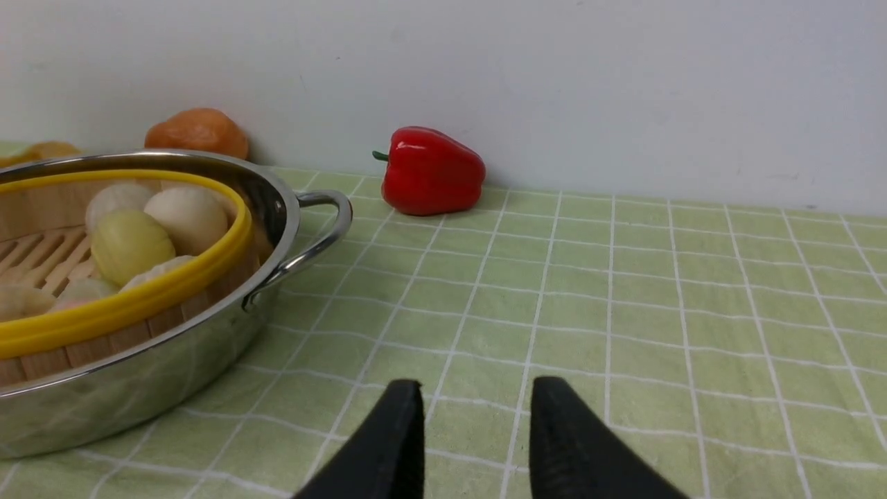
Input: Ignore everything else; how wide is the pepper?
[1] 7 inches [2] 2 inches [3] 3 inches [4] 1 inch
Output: [3]
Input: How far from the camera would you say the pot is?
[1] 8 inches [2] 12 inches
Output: [2]
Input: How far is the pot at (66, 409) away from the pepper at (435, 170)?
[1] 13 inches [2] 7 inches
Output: [1]
